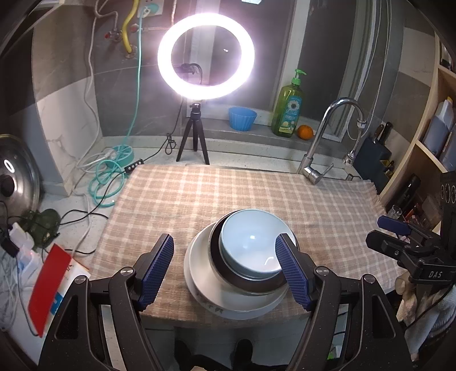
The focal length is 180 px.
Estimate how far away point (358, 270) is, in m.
0.323
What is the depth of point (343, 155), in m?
0.689
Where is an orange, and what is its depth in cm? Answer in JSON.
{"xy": [305, 132], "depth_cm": 65.1}
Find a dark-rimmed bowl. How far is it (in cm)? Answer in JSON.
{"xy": [219, 265], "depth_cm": 21.9}
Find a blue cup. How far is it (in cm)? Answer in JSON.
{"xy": [242, 118], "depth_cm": 59.2}
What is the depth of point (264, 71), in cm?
57.8
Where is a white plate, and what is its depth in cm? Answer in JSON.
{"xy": [199, 274], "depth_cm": 25.7}
